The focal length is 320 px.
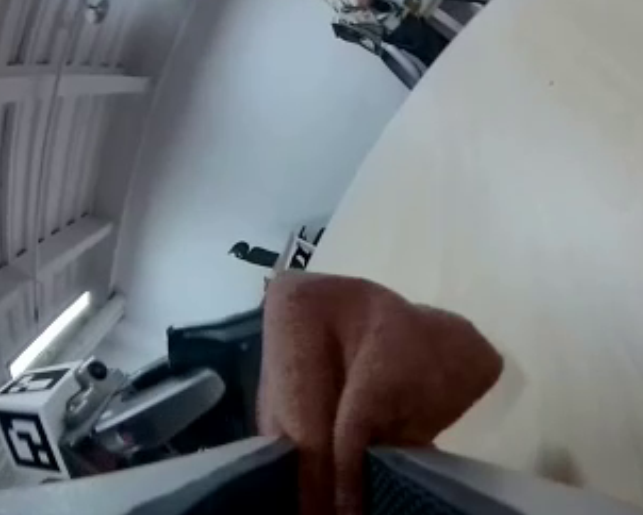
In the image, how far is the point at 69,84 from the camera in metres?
1.887

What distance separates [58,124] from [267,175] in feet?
6.828

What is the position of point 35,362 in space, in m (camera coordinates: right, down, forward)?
(-3.262, 1.131, 2.836)

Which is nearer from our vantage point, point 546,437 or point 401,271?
point 546,437

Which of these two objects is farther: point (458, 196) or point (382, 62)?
point (382, 62)

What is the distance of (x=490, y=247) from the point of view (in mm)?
227

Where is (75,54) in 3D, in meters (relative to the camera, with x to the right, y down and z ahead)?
(-2.038, -1.727, 2.089)

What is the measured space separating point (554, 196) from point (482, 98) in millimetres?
231

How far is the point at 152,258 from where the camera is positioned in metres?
3.888

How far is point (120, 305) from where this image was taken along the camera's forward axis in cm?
415.6

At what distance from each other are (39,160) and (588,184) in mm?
3459

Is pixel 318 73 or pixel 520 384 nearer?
pixel 520 384

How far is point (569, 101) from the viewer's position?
7.87 inches

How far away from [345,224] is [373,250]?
24.9 centimetres

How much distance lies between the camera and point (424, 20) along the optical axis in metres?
1.985

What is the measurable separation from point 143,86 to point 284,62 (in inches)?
55.91

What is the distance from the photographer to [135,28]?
2.610 metres

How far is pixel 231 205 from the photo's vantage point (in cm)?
352.9

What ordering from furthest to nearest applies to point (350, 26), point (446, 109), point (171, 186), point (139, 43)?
point (171, 186) → point (139, 43) → point (350, 26) → point (446, 109)

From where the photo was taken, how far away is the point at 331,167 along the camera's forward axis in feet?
10.766

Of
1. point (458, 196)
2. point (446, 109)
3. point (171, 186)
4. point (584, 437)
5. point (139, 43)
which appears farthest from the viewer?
point (171, 186)

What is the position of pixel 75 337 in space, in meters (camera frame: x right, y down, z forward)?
(-3.097, 0.952, 3.410)

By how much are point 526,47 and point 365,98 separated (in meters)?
2.986
